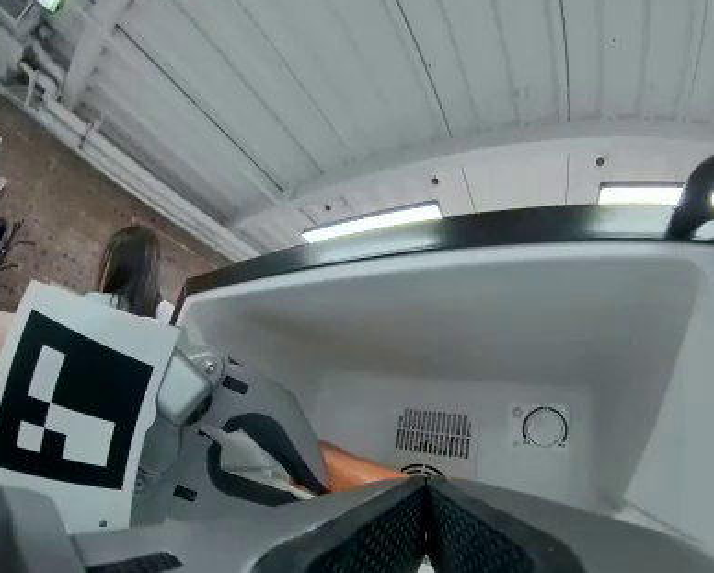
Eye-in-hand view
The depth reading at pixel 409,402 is 11.9 inches.
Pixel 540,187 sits 68.6 inches from the camera.
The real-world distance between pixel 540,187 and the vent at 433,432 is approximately 83.7 inches.
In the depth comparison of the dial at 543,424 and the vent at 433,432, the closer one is the dial.
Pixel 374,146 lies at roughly 76.3 inches from the camera.
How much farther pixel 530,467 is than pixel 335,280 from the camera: 1.7 inches.
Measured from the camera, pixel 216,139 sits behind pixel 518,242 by 80.4 inches.
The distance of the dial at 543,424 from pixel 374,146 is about 81.3 inches.
